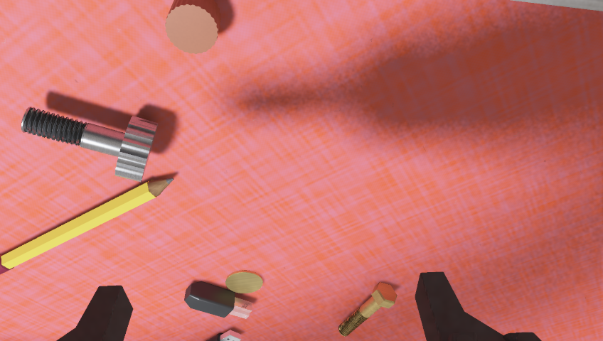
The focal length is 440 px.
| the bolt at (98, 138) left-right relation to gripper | Left |
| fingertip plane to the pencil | 9.2 centimetres |
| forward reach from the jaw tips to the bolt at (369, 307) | 10.0 centimetres |
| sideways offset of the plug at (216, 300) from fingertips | 4.6 centimetres to the left |
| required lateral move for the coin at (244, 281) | Left |
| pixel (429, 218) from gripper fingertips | 16.3 centimetres |
